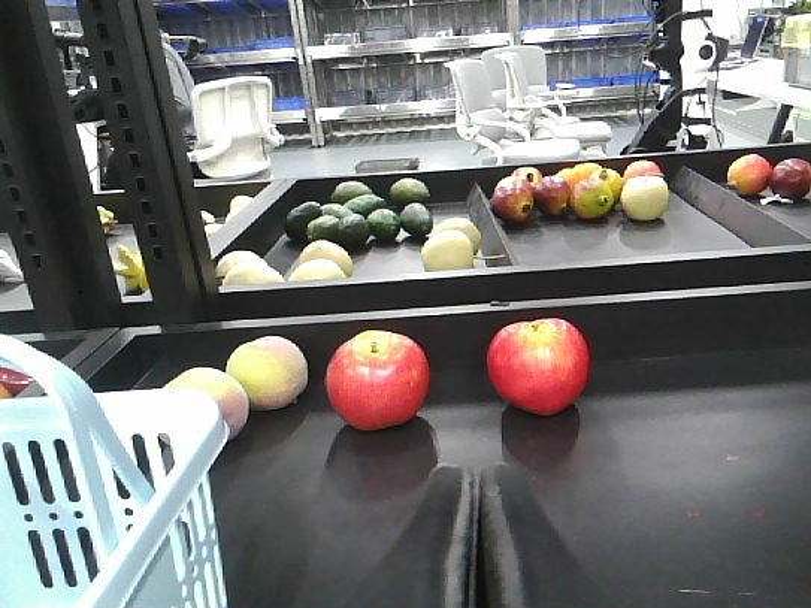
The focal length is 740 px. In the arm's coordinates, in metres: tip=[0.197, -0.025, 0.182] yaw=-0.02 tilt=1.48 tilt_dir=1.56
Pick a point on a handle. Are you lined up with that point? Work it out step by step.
Handle: pixel (87, 425)
Going straight down, the gripper lands: below the picture
Gap right in the picture ≈ -0.163 m
Gap up in the picture ≈ 0.167 m
Picture right, in the arm's axes = (cos(yaw), sin(yaw)) = (cos(-0.02), sin(-0.02)) = (1.000, -0.020)
Picture up, in the arm's axes = (-sin(yaw), cos(yaw)) = (0.020, 1.000)
Move = gap right * picture right + gap up * picture up = -0.163 * (1.000, -0.020) + 0.167 * (0.020, 1.000) = (-0.160, 0.170) m
New position = tip + move = (0.197, -0.025) + (-0.160, 0.170) = (0.037, 0.145) m
Distance to move = sqrt((-0.160)^2 + 0.170^2) = 0.233 m
Lined up (within 0.02 m)? 0.233 >= 0.02, so no
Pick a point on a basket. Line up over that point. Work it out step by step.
Basket: pixel (111, 575)
Going straight down, the gripper lands: below the picture
Gap right in the picture ≈ -0.155 m
Gap up in the picture ≈ 0.138 m
Picture right, in the arm's axes = (cos(yaw), sin(yaw)) = (cos(-0.02), sin(-0.02)) = (1.000, -0.020)
Picture up, in the arm's axes = (-sin(yaw), cos(yaw)) = (0.020, 1.000)
Move = gap right * picture right + gap up * picture up = -0.155 * (1.000, -0.020) + 0.138 * (0.020, 1.000) = (-0.152, 0.141) m
New position = tip + move = (0.197, -0.025) + (-0.152, 0.141) = (0.045, 0.116) m
Distance to move = sqrt((-0.152)^2 + 0.141^2) = 0.207 m
Lined up already (within 0.02 m)? 0.207 >= 0.02, so no
